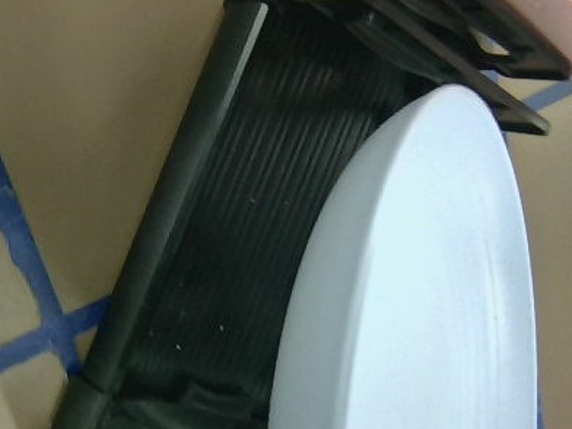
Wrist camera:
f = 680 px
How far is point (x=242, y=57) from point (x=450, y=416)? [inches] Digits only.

6

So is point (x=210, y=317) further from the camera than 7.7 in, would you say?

Yes.

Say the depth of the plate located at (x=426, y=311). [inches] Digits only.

9

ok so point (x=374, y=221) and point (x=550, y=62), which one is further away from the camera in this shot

point (x=550, y=62)

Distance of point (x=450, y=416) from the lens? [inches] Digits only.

9

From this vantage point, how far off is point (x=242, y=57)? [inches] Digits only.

10

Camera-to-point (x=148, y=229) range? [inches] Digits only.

10

